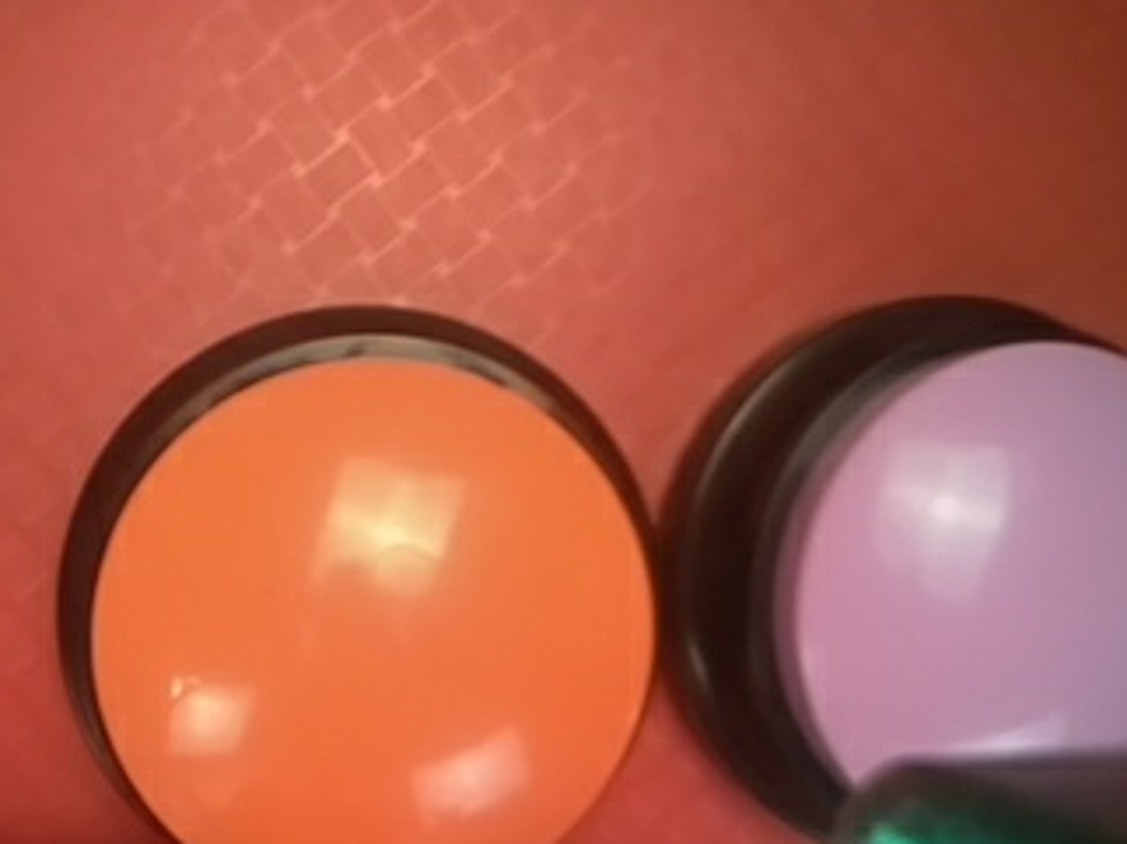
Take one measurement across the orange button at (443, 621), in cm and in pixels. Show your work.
Physical size ≈ 7.1 cm
Endpoints: (89, 646), (647, 608)
Size in the image = √((647 - 89)² + (646 - 608)²) = 559 px
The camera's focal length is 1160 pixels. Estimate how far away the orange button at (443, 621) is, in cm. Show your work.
Depth = focal length · physical size / size in the image = 1160 · 7.1 / 559 = 14.7 cm
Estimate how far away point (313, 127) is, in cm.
17.4
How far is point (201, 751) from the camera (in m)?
0.14
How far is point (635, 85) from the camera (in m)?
0.18
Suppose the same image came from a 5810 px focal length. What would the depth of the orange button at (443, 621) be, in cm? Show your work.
Depth = focal length · physical size / size in the image = 5810 · 7.1 / 559 = 73.8 cm
